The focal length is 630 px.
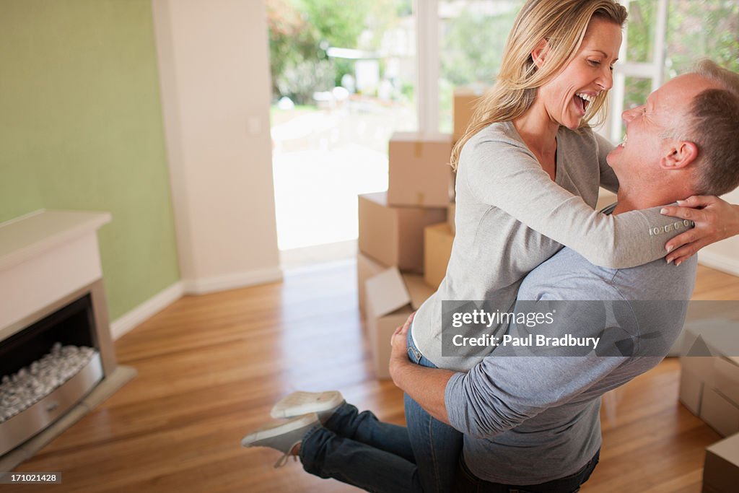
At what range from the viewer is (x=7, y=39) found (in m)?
2.51

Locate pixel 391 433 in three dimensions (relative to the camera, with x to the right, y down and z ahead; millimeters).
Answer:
(57, 485, 1628)

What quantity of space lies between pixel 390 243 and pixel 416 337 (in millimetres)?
1883

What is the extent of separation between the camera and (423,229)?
3148 millimetres

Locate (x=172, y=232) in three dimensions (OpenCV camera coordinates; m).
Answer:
(-1.18, -0.09, 3.73)

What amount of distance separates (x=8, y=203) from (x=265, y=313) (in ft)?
4.71

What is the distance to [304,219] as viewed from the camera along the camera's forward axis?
15.5 ft

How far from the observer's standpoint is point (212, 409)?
8.43 feet

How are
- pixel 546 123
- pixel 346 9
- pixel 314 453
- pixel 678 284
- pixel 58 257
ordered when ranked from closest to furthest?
1. pixel 678 284
2. pixel 546 123
3. pixel 314 453
4. pixel 58 257
5. pixel 346 9

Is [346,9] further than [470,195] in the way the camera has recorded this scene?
Yes

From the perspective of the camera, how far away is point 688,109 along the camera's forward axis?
957mm

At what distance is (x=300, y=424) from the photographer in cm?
165

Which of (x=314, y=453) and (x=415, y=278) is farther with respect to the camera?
(x=415, y=278)

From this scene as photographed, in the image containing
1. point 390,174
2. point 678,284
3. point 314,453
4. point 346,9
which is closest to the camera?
point 678,284

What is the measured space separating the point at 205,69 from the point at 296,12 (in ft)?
3.17

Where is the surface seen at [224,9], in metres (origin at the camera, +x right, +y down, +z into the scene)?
(-0.82, -1.33, 3.52)

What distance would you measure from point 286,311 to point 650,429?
198 centimetres

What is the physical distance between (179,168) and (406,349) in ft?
8.75

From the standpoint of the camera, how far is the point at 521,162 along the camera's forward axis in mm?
1056

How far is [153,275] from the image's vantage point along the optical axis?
3.58 meters

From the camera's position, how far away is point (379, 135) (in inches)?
189

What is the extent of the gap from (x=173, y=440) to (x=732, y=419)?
2.05 metres

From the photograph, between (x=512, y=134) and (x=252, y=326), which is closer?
(x=512, y=134)
